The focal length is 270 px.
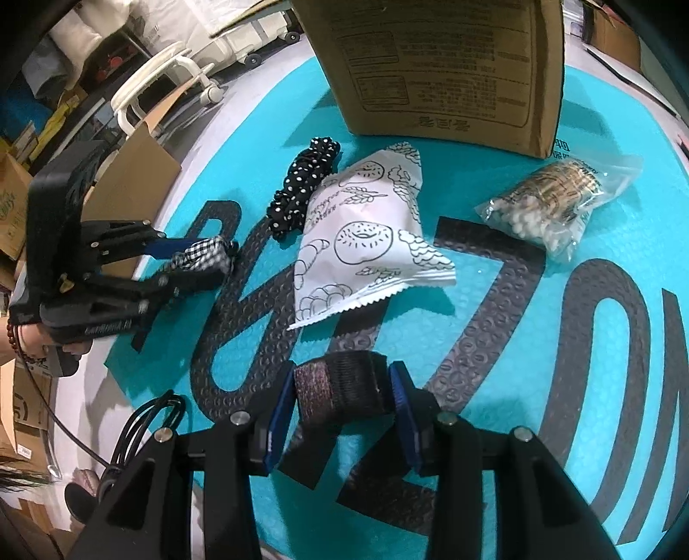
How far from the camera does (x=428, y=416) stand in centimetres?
7.4

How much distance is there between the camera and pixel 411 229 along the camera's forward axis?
11.7cm

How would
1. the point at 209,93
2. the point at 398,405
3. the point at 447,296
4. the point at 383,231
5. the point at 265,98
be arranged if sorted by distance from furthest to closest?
the point at 209,93 > the point at 265,98 > the point at 447,296 > the point at 383,231 > the point at 398,405

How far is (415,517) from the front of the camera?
0.091 m

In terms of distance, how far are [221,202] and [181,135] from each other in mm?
436

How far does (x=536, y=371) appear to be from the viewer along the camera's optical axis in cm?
10.0

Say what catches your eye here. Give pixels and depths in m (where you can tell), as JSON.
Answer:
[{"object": "dark brown hair band", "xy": [339, 390]}, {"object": "white chair", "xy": [147, 73]}, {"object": "cardboard box", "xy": [444, 65]}, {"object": "black polka-dot scrunchie", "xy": [304, 189], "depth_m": 0.167}]

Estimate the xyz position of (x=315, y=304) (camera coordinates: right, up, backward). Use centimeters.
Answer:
(-1.3, -0.3, -13.1)

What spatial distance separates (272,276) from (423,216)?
10.5cm

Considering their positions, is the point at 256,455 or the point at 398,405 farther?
the point at 398,405

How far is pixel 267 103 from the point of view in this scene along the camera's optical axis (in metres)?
0.307

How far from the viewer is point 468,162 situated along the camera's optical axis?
0.511 feet

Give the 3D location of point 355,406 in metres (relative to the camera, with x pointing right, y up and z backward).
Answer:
(0.005, -0.041, -0.094)

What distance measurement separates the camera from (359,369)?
10.0 cm

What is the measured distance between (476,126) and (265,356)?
0.690 feet

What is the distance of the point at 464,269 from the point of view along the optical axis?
13.2 centimetres

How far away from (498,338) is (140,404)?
0.277 meters

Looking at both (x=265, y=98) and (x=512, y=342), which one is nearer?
(x=512, y=342)
